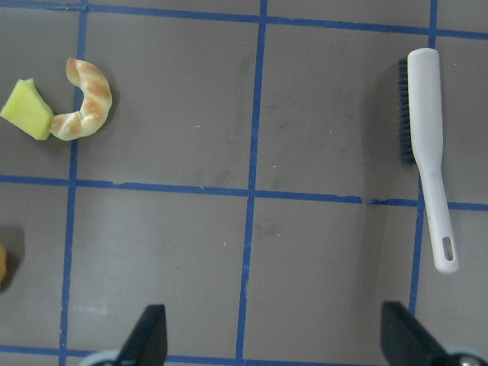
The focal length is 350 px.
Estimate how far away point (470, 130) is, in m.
0.494
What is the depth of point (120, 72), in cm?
48.2
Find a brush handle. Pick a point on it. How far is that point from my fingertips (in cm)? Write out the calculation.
Where the fingertips would meet: pixel (271, 311), depth ≈ 16.0 cm
Brush handle: pixel (422, 61), depth ≈ 43.8 cm
Ahead = object depth − fingertip depth = 43.8 − 16.0 = 27.8 cm
Right of the fingertips ≈ 20.8 cm
Down from the fingertips ≈ -21.0 cm
Distance = √(ahead² + right² + down²) = √(27.8² + 20.8² + (-21.0)²) = 40.6 cm
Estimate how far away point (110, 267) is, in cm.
48.8
